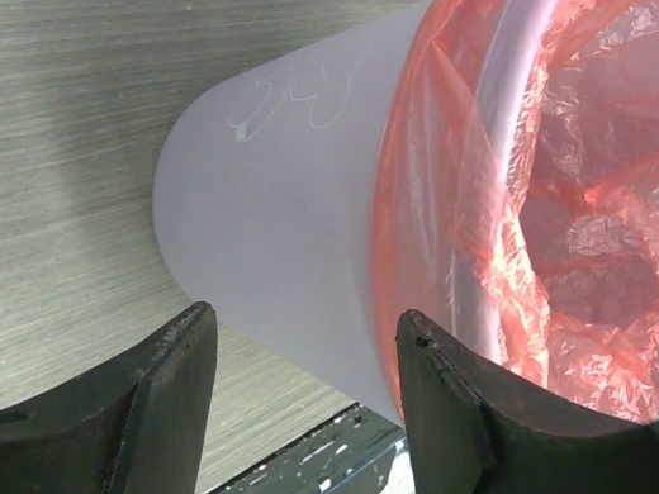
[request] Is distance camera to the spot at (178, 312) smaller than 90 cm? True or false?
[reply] true
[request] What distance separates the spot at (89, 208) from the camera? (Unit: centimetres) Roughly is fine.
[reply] approximately 33 cm
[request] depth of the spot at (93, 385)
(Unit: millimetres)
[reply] approximately 88 mm
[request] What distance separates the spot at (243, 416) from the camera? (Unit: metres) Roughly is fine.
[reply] approximately 0.43 m
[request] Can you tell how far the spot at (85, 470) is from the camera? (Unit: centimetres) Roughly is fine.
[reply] approximately 6 cm
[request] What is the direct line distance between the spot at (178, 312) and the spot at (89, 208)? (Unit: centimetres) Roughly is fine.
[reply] approximately 9 cm
